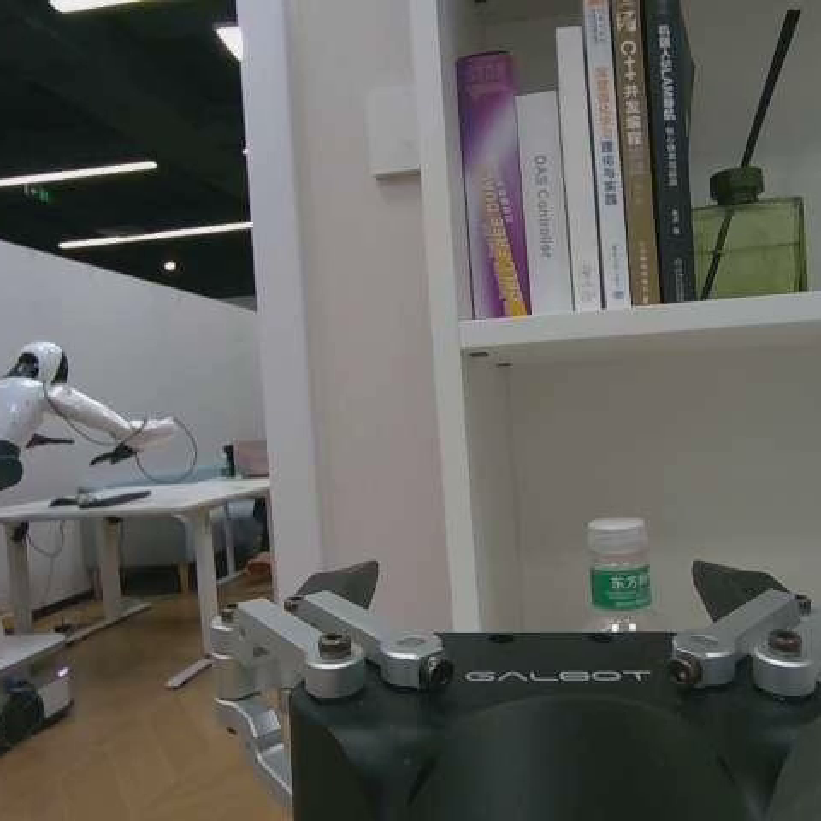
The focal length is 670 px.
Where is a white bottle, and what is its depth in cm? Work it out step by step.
Position in the image: (614, 539)
Edge pixels: (590, 575), (649, 575)
Size in the image = 649 - 590 = 59 px
True size ~ 3.9 cm
Distance from the camera = focal length * true size / size in the image = 670 * 3.9 / 59 = 44.3 cm
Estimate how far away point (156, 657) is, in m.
2.94
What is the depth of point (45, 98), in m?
5.03
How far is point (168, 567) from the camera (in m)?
4.00
